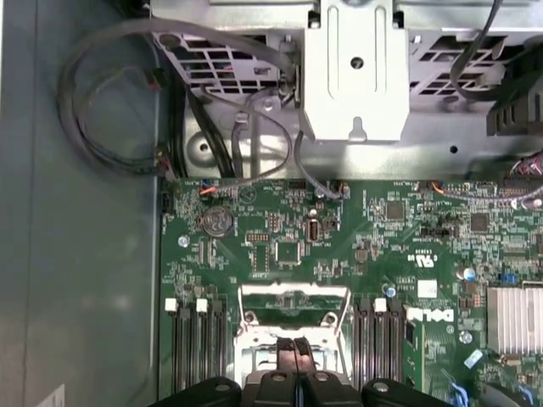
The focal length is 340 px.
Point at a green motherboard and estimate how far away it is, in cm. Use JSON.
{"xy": [382, 273], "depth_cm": 23.0}
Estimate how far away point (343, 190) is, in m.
0.228
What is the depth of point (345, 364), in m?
0.225
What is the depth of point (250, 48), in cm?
14.9
